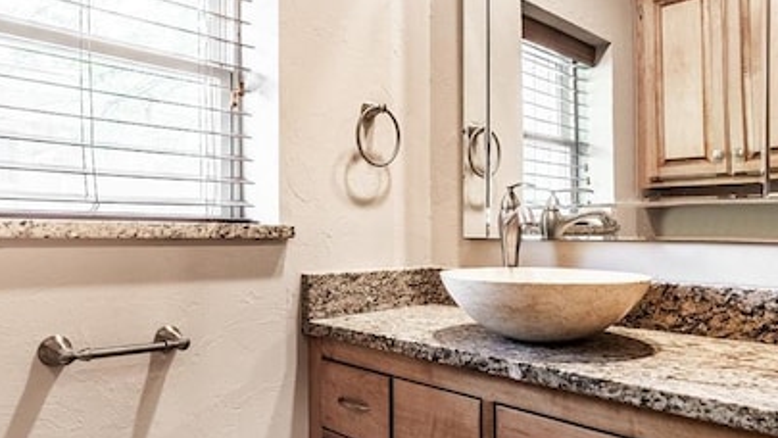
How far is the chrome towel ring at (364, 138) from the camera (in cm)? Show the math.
Endpoints: (378, 103), (378, 168)
Real span ≈ 15.4 cm
Apparent span = 168 - 103 = 65 px
Focal length ≈ 590 px
Depth = focal length × real span / apparent span = 590 × 15.4 / 65 = 139.8 cm
